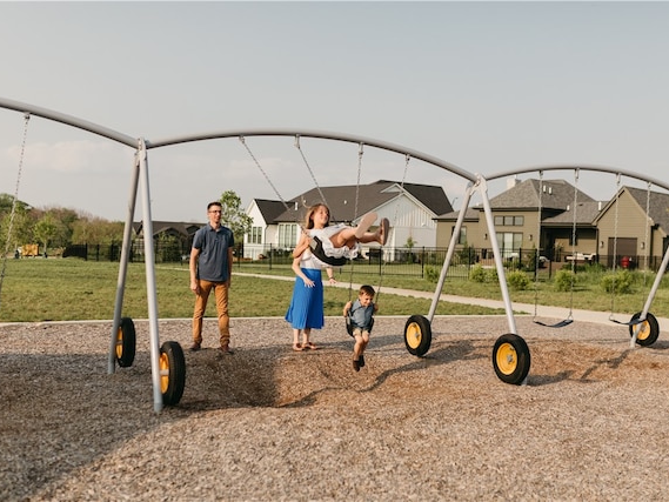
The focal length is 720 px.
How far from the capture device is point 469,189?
9369mm

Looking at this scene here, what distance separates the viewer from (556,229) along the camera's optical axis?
45.2 metres

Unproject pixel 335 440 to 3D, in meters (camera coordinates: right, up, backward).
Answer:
(0.01, -1.38, -5.25)

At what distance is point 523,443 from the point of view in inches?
217

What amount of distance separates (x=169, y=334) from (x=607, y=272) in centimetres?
2323

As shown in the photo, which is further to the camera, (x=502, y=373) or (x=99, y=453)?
(x=502, y=373)

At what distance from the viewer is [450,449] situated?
5275mm

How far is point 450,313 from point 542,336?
4.05 m

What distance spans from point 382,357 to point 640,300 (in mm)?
14143

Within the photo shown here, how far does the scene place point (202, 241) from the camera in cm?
887

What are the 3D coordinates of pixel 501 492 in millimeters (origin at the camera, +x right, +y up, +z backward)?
(1069, -1544, -4576)

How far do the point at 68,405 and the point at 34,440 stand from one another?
4.11 ft

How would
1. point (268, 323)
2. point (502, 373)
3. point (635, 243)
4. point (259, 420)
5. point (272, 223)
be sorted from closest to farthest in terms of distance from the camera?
point (259, 420) → point (502, 373) → point (268, 323) → point (635, 243) → point (272, 223)

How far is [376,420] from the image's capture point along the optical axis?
5.83 meters

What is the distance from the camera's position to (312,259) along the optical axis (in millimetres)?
8865

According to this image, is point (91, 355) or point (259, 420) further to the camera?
point (91, 355)

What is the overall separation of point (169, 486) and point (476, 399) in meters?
3.48

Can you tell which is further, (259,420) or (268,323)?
(268,323)

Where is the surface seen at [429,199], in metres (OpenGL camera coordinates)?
(7.82, 4.25, -58.75)

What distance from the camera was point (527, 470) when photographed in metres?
4.95

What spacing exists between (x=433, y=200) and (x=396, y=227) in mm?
7167

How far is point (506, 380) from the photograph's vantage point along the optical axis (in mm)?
8030

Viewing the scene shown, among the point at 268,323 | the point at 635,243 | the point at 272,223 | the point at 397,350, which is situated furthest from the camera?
the point at 272,223
